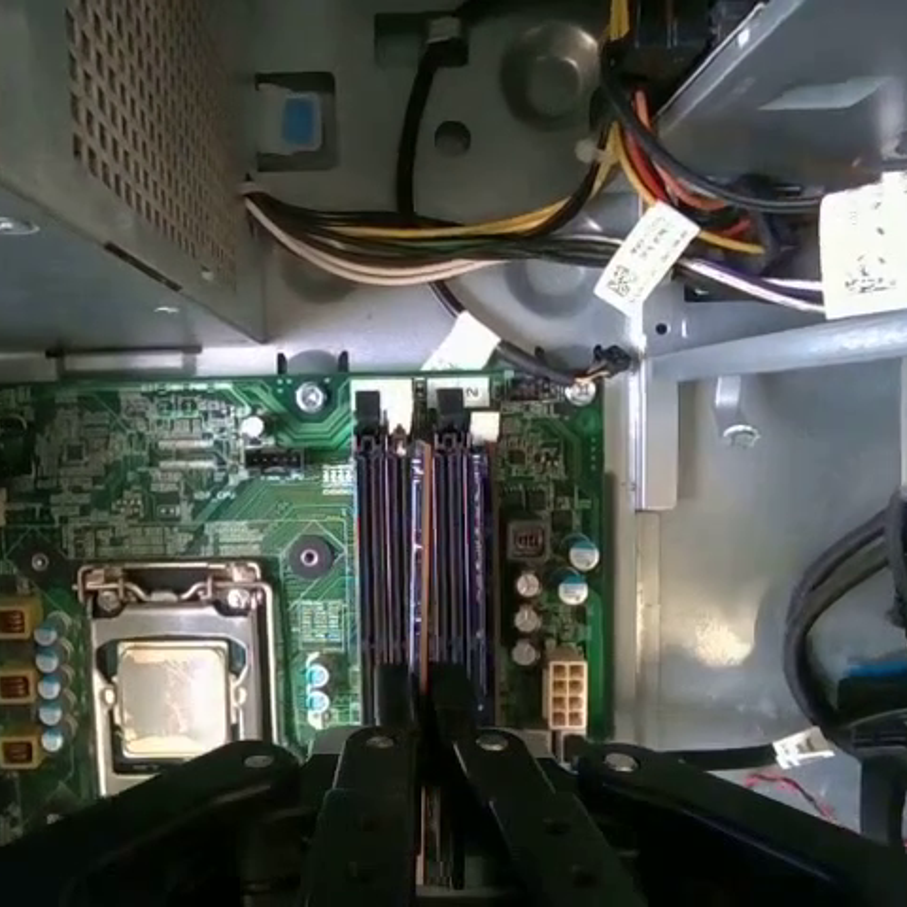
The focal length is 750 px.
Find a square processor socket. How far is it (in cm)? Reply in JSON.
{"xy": [174, 684], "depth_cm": 20.4}
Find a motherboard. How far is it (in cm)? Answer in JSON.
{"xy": [34, 594], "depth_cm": 20.7}
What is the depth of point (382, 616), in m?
0.19
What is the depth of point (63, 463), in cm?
20.4
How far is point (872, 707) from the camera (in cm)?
20.4
